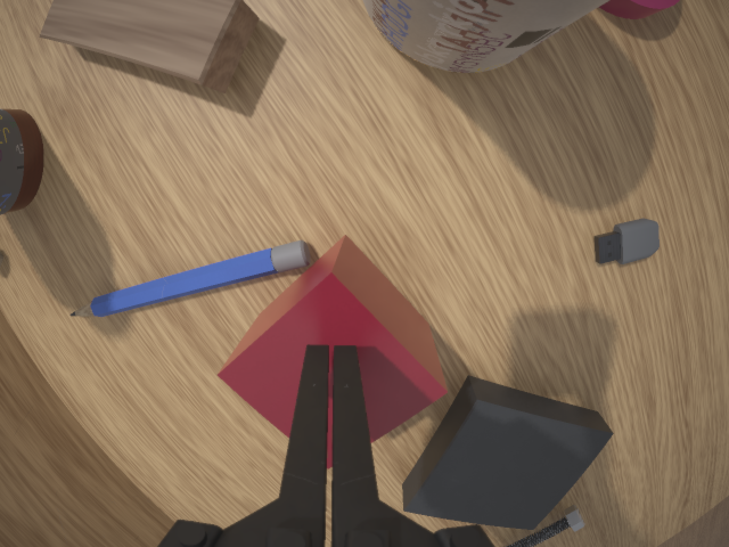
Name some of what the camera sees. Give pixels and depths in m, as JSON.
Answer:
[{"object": "box", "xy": [502, 457], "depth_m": 0.164}, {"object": "block", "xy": [160, 34], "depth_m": 0.110}, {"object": "bolt", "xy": [553, 529], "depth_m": 0.200}, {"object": "pencil", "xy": [201, 279], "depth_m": 0.154}, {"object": "cube", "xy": [340, 319], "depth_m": 0.111}, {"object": "plug", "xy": [628, 242], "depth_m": 0.146}]

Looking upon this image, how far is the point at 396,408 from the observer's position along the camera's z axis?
0.120 meters

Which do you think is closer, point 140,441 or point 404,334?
point 404,334

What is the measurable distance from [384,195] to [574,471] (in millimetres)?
170

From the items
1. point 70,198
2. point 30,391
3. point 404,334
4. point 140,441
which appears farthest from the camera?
point 30,391

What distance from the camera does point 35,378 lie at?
0.415m

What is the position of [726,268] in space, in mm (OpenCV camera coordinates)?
(205, -3, 155)

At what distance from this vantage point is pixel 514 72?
13.5 cm

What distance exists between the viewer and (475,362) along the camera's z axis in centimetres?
17.3

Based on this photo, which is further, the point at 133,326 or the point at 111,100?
the point at 133,326

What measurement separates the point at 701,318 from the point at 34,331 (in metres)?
0.394

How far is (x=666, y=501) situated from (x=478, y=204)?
0.294m

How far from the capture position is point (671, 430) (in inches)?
7.36

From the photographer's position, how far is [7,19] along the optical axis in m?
0.122

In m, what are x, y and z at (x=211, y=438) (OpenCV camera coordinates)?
(-0.084, 0.092, 0.193)

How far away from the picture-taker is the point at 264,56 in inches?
5.37

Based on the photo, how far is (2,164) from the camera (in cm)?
12.0

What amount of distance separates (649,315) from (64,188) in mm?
304
